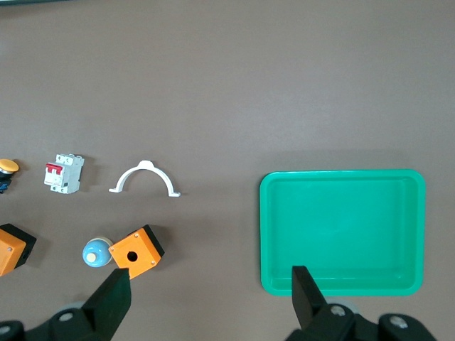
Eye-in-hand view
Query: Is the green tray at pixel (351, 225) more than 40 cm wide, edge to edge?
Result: No.
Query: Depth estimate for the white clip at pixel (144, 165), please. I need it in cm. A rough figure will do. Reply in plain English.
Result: I'd estimate 58 cm.
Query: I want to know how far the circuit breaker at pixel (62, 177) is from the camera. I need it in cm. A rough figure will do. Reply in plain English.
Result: Its depth is about 54 cm.
